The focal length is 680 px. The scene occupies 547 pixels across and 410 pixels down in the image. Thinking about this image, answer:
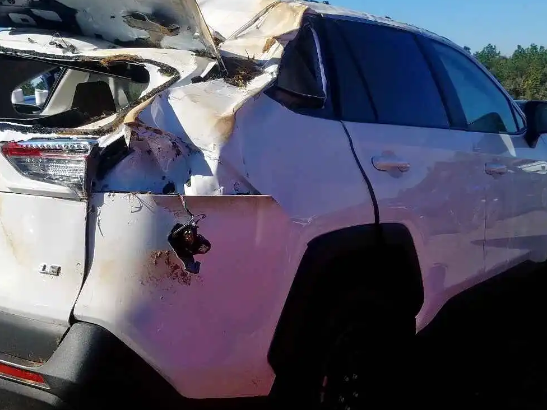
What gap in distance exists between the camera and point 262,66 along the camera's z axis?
2.50 m

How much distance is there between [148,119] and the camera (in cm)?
203

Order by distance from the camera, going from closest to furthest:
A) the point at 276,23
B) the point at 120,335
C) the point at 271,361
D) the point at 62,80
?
the point at 120,335 < the point at 271,361 < the point at 276,23 < the point at 62,80

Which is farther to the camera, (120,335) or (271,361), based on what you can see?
(271,361)

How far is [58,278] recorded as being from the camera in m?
1.99

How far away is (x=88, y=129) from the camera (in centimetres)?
203

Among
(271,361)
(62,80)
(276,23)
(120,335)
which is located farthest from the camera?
(62,80)

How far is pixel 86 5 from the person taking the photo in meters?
2.62

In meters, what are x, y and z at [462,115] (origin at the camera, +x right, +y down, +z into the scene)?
(0.99, -0.47, 3.70)

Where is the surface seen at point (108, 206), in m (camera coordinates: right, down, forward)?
(-0.48, 0.01, 1.94)

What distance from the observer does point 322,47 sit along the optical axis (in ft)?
9.53

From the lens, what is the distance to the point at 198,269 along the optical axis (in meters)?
2.04

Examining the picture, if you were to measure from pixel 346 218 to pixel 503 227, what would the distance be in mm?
1641

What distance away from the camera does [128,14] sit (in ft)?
8.32

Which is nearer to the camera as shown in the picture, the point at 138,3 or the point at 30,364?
the point at 30,364

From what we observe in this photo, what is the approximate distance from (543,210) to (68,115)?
2.99m

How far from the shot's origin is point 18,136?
6.84 ft

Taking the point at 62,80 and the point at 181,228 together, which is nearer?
the point at 181,228

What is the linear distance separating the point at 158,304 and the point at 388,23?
6.94 ft

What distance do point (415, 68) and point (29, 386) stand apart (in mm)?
2423

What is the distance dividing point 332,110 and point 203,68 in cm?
63

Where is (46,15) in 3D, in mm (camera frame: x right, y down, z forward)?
(-956, -797, 2815)

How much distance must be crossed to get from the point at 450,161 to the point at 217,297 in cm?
166
